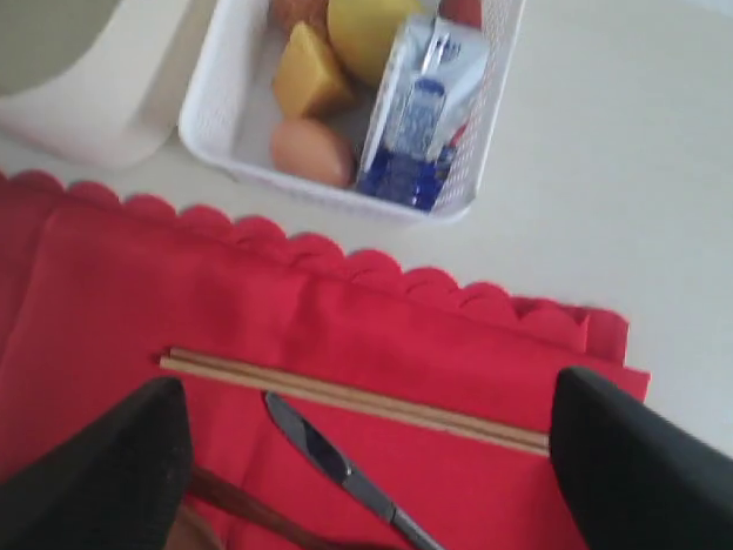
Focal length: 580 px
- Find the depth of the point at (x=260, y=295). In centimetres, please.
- 34.5 centimetres
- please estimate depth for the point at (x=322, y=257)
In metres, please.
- 0.351 metres
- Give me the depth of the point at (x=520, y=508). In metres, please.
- 0.346 metres
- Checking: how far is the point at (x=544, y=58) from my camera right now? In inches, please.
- 14.6 inches
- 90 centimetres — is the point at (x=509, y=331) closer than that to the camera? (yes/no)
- Yes
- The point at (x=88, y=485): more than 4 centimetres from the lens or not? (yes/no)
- Yes
